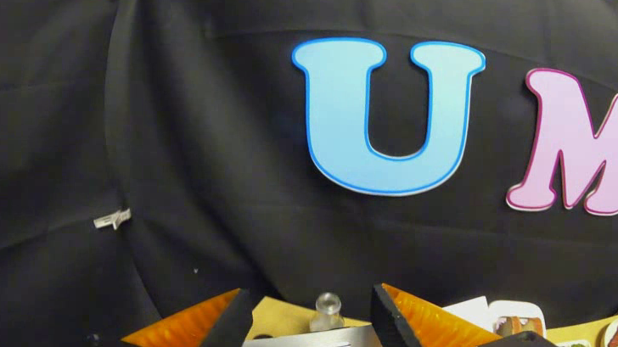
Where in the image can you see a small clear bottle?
(328, 310)

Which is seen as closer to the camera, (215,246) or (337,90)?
(337,90)

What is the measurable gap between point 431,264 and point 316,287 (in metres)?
0.259

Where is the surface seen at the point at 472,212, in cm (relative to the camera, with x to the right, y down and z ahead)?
(30.2, 8.0, 43.3)

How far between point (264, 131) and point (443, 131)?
0.333m

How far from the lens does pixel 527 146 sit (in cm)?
36.6

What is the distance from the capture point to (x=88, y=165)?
0.500 meters

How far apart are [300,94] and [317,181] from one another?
0.188 meters

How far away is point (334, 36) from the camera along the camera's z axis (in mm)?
430

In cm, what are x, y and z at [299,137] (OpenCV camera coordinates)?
(-1.8, -7.7, 50.8)

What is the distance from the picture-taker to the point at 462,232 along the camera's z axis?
0.446m

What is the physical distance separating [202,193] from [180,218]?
11.0 cm

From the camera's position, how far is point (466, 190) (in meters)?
0.429

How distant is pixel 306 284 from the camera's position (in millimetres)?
566

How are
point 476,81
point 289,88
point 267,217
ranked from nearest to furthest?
1. point 476,81
2. point 289,88
3. point 267,217

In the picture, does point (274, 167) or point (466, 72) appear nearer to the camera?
point (466, 72)

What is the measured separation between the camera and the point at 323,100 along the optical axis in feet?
1.555

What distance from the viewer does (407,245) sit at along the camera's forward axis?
0.487 m
